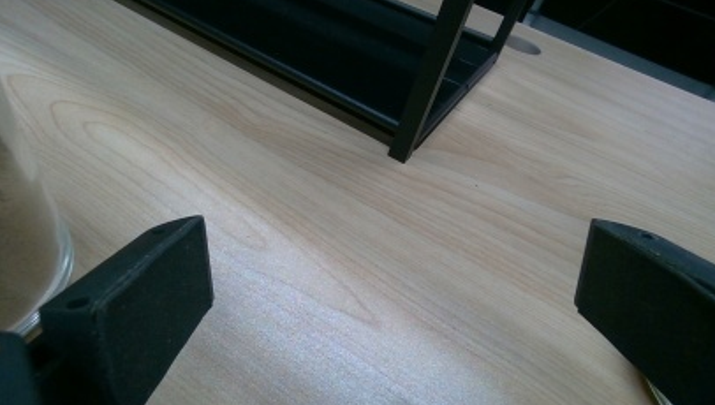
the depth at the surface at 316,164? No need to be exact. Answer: 0.16 m.
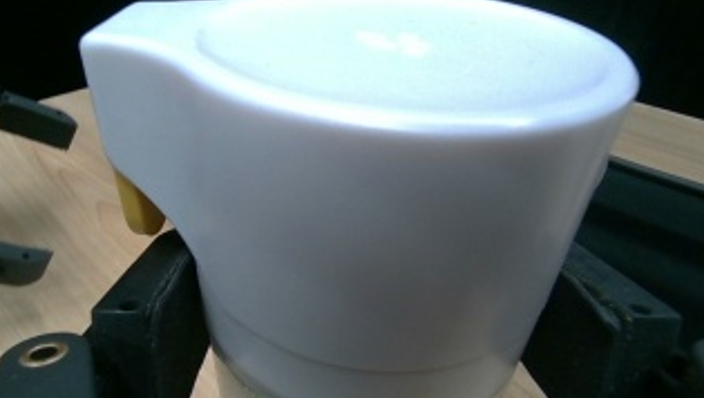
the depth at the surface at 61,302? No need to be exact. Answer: 0.22 m.
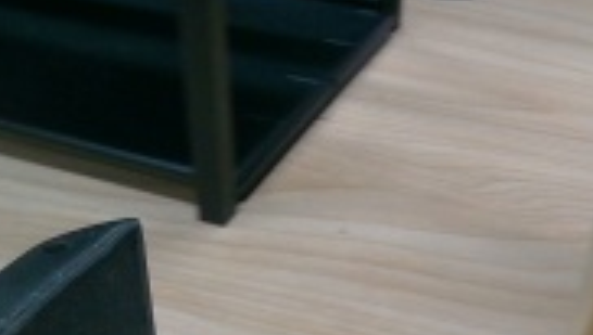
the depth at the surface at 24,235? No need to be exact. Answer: 0.21 m.
